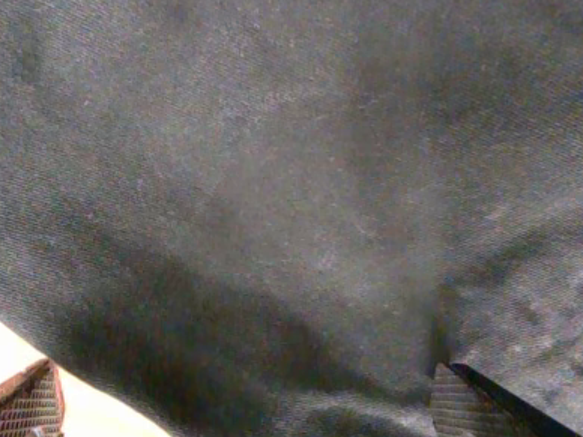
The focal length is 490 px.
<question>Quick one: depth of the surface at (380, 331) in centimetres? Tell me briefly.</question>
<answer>About 10.3 centimetres.</answer>
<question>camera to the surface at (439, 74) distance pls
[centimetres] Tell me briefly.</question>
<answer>Maybe 7.8 centimetres.</answer>
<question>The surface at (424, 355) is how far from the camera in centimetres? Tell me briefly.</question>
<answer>That's 10.6 centimetres.</answer>
